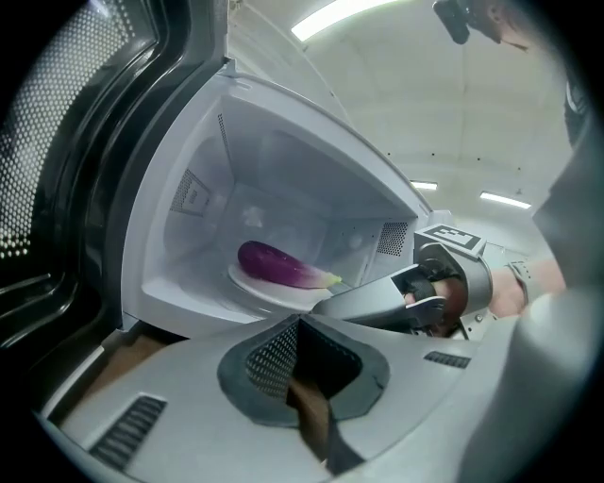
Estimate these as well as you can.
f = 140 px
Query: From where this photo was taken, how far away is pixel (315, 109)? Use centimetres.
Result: 10.5
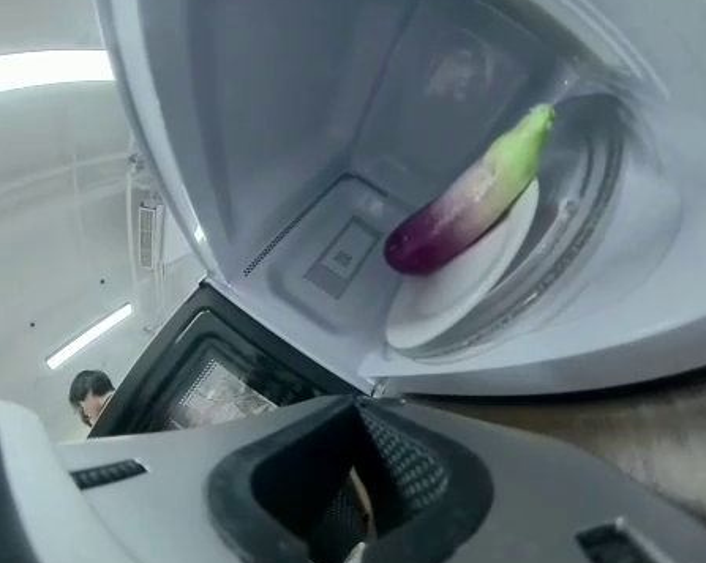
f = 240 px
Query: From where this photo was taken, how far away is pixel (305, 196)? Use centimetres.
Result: 28.0
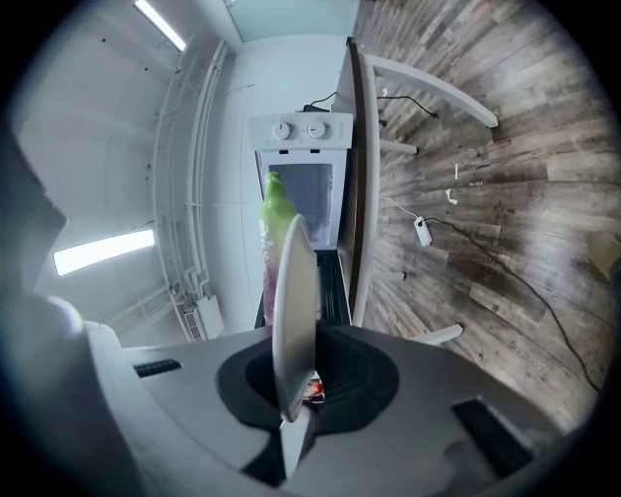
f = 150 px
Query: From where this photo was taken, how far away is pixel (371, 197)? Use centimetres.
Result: 35.5
